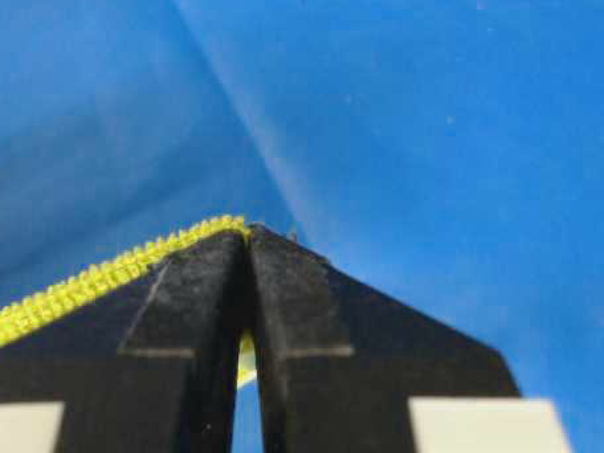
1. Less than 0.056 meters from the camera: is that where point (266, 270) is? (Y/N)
N
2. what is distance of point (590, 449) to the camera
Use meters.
0.298 meters
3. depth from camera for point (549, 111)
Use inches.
13.0 inches
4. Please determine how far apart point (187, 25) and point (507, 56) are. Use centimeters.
12.5 centimeters
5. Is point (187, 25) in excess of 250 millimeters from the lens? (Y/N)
Y
